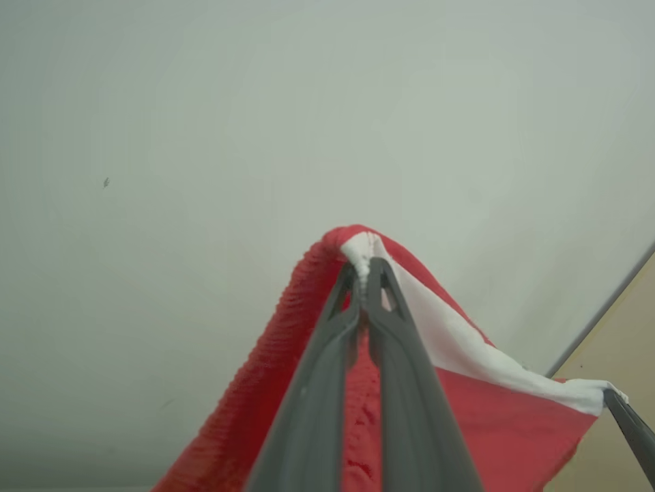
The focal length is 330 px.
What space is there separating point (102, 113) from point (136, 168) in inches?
2.03

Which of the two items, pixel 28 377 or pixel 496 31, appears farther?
pixel 496 31

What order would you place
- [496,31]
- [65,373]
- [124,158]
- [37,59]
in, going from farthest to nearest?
[496,31] → [65,373] → [124,158] → [37,59]

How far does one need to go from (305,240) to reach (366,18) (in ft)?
0.870

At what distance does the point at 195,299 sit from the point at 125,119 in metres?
0.201

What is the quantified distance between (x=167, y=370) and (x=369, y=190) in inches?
13.74

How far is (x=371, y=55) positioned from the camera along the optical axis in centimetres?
38.5

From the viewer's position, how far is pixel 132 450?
1.441 ft

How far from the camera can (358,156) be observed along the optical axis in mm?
430

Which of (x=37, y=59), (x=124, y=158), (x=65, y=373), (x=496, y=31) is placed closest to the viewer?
(x=37, y=59)

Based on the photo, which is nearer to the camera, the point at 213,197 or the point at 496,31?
the point at 213,197

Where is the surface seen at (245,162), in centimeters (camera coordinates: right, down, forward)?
(-8.7, -9.0, 37.1)

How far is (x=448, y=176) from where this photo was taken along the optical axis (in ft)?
1.683

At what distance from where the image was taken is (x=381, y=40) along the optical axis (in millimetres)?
384

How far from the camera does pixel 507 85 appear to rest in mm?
483

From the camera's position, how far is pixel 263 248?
0.419 metres

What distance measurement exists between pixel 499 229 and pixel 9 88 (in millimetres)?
695

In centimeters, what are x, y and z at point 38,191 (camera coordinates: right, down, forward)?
(-24.9, -4.7, 30.0)

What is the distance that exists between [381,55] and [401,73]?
36mm

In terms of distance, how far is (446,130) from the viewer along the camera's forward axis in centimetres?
47.6

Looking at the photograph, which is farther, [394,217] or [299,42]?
[394,217]

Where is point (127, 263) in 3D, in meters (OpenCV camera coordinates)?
(-0.205, 0.018, 0.354)

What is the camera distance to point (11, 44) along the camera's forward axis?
25.8 centimetres
